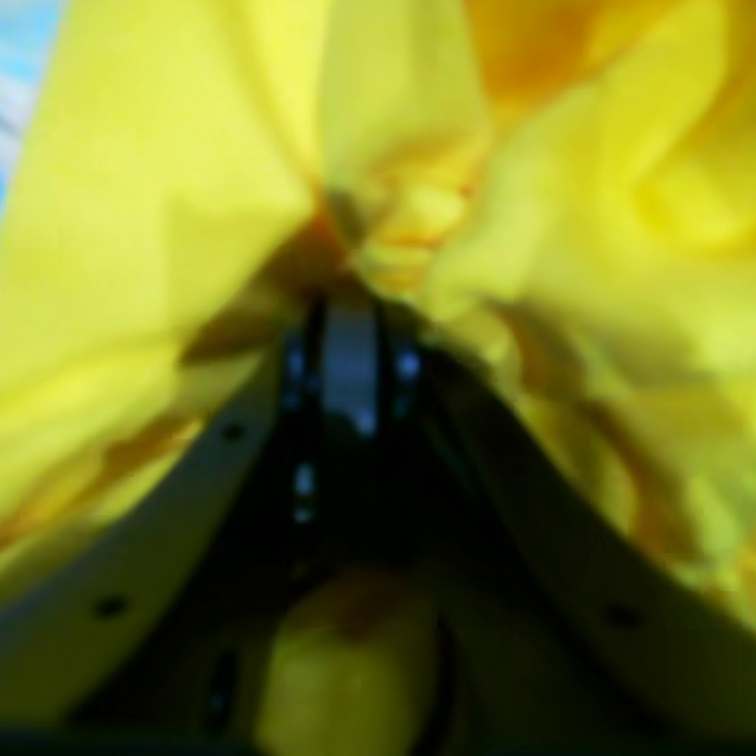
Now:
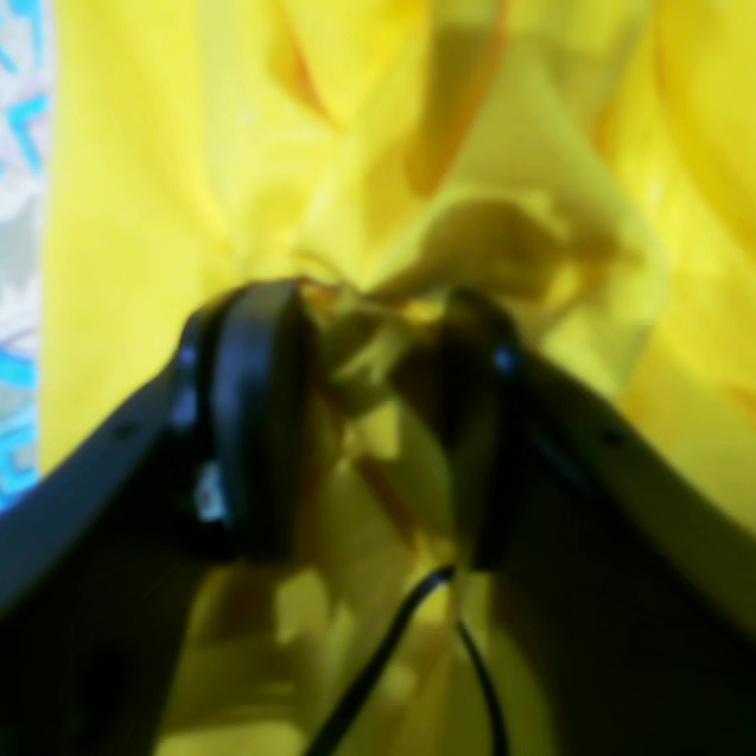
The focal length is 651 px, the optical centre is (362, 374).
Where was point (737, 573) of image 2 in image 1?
on the gripper
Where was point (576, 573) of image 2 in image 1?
on the gripper
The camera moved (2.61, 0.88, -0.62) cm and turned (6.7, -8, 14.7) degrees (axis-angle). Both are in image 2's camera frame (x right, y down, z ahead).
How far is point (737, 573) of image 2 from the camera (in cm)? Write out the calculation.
Same point in image 1: it moves with the camera, so can't triangulate
Depth ≈ 6.0 cm
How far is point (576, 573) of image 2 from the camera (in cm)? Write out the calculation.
Same point in image 1: it moves with the camera, so can't triangulate
Depth ≈ 7.6 cm
